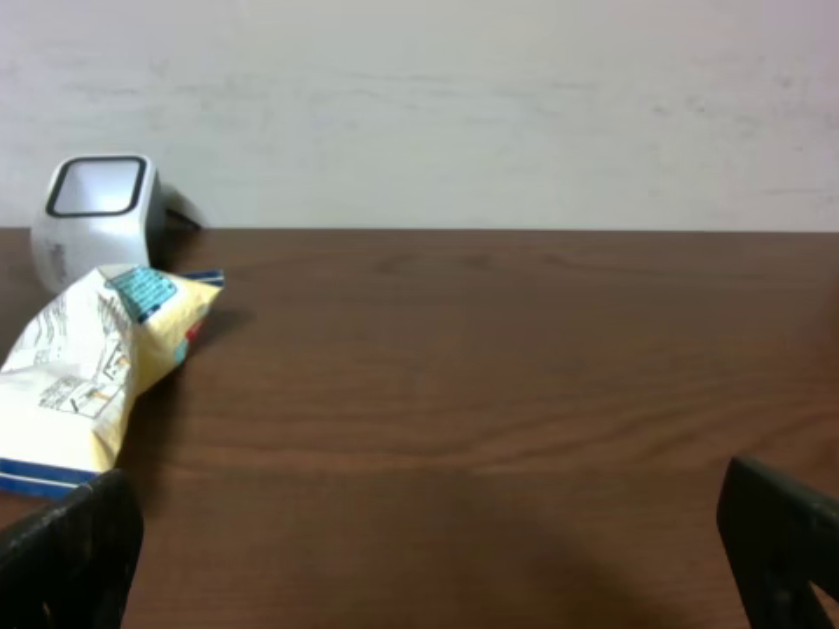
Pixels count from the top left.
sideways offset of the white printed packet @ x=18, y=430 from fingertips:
191 mm to the left
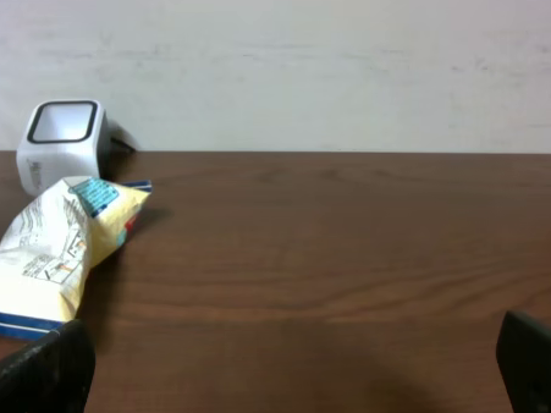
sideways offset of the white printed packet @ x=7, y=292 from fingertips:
191 mm to the left
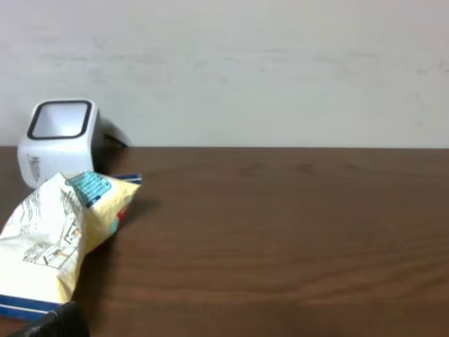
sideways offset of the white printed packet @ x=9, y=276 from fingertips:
192 mm to the left
